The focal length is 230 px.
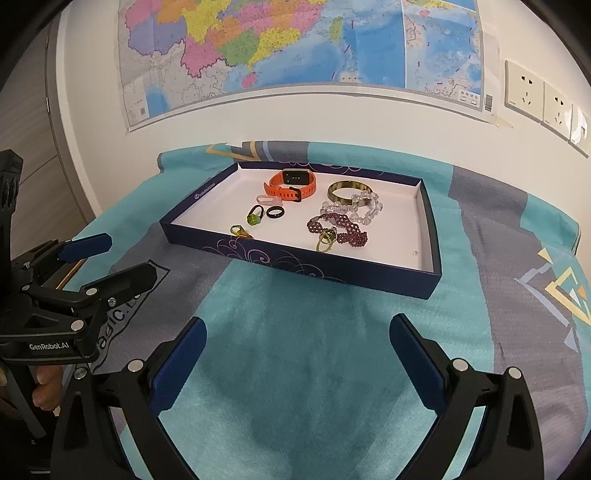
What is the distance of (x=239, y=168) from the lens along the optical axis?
1.186 ft

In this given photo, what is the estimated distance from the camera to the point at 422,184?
0.264 meters

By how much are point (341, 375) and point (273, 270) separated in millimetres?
113

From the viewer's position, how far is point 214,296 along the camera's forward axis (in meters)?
0.190

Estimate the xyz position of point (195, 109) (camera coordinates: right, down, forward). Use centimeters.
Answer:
(-23.4, -33.7, 40.3)

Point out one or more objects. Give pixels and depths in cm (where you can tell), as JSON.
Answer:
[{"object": "orange watch", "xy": [291, 183]}, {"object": "black ring", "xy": [276, 212]}, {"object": "shallow dark blue box", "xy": [303, 264], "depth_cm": 19.1}, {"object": "tortoiseshell bangle", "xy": [345, 191]}, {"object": "clear bead bracelet", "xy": [364, 210]}, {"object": "purple beaded bracelet", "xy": [338, 227]}]

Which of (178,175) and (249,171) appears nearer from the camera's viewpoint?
(249,171)

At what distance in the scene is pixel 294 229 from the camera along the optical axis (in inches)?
9.81

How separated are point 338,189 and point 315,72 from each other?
0.699 feet

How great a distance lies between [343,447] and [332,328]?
88 millimetres

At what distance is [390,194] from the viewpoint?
0.962 feet

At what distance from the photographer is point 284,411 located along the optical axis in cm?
11.7

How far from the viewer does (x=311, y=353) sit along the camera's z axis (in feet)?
0.481

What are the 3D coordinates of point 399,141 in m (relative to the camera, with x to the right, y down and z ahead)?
(0.170, -0.190, 0.314)

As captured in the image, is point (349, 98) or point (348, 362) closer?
point (348, 362)

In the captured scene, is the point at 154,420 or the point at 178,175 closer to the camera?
the point at 154,420

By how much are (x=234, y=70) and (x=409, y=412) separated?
1.778 feet

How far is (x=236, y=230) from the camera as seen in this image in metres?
0.255
